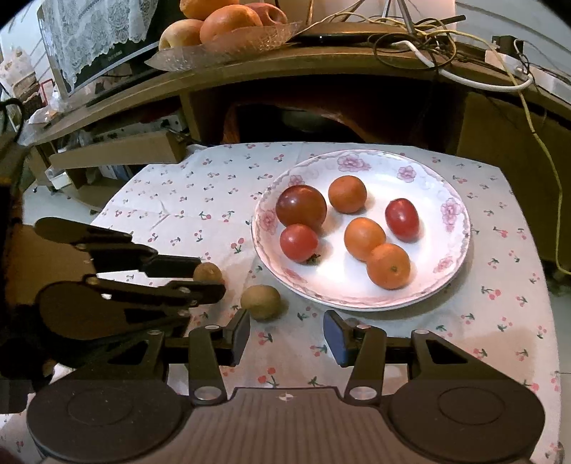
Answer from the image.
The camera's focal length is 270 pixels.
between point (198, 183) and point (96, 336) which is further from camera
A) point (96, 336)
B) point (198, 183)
B
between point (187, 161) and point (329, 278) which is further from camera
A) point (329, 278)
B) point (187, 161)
B
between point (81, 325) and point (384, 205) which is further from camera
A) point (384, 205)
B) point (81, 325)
A
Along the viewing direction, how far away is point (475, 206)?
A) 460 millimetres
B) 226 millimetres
B
